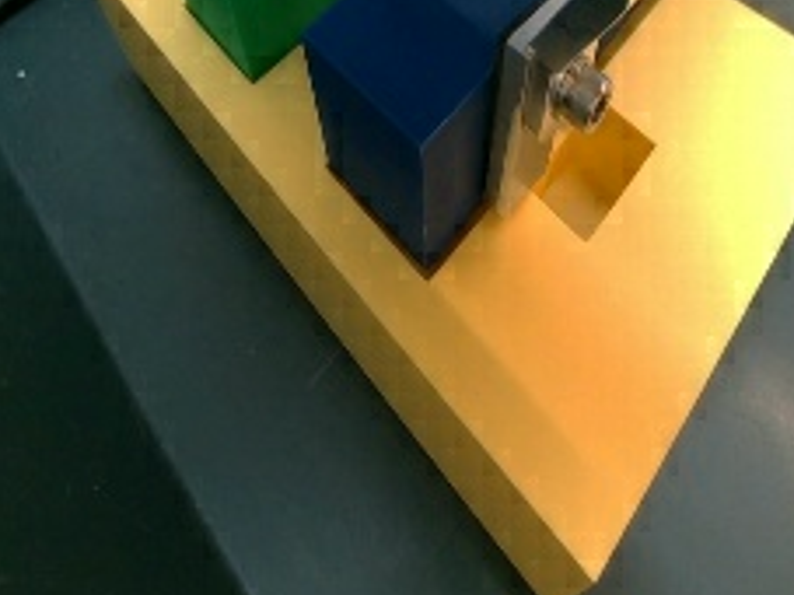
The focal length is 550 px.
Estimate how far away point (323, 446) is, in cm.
17.1
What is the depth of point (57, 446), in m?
0.136
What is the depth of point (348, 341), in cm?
17.2
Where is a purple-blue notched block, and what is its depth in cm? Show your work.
Location: (403, 68)
Endpoints: (326, 12), (493, 74)
Size in pixels = √((493 - 326)² + (74 - 12)²) = 178 px
Real size ≈ 3.9 cm
Distance = focal length × real size / size in pixels = 550 × 3.9 / 178 = 12.1 cm
